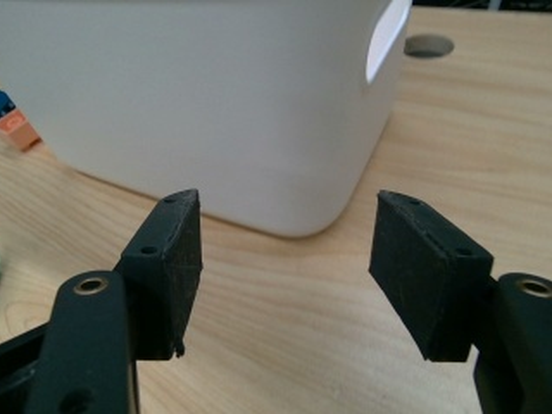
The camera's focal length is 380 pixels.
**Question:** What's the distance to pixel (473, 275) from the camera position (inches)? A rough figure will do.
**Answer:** Approximately 3 inches.

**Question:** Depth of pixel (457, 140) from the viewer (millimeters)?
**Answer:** Maybe 272 millimeters.

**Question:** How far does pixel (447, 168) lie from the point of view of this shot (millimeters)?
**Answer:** Somewhere near 255 millimeters.

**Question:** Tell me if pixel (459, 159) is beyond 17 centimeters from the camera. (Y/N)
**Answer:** Y

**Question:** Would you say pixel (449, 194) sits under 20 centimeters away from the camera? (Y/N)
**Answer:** N

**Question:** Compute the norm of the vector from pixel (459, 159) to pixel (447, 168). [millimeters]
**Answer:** It's about 13 millimeters.

